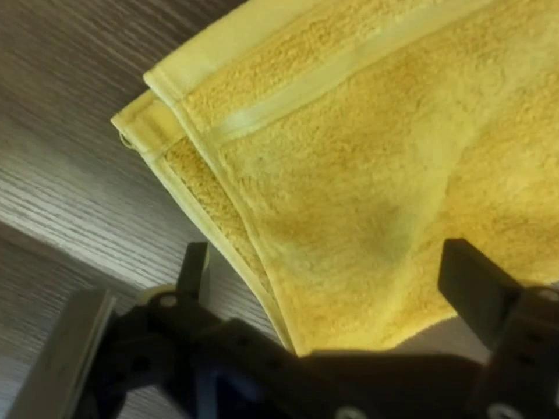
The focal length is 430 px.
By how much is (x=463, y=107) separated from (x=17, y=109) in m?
0.184

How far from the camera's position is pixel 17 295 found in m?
0.226

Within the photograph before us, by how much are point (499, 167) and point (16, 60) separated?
0.663 ft

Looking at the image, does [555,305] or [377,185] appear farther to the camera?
[377,185]

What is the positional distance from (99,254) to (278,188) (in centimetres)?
10.2

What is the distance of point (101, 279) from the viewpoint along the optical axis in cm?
22.1

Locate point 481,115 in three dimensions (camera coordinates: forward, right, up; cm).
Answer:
(17.1, 7.8, 3.7)

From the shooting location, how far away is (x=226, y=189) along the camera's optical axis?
0.586 feet

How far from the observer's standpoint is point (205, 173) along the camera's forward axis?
0.177m

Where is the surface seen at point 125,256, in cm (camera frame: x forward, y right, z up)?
(21.4, -7.9, -2.4)

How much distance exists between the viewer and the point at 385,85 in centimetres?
16.5

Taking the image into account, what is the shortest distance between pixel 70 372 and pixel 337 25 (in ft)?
0.429

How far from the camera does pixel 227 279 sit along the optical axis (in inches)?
8.74

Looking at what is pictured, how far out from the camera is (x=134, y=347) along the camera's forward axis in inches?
3.92

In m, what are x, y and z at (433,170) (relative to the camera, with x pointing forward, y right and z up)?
(0.178, 0.063, 0.016)

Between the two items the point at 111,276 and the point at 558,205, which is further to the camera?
the point at 111,276

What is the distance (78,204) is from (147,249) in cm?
3.9

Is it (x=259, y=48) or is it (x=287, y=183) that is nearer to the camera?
(x=259, y=48)

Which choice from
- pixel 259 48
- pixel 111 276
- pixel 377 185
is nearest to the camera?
pixel 259 48

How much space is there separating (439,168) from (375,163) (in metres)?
0.027

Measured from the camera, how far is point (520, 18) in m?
0.154

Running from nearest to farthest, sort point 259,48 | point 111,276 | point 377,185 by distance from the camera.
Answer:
point 259,48 → point 377,185 → point 111,276

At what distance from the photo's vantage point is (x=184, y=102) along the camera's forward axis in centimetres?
16.0
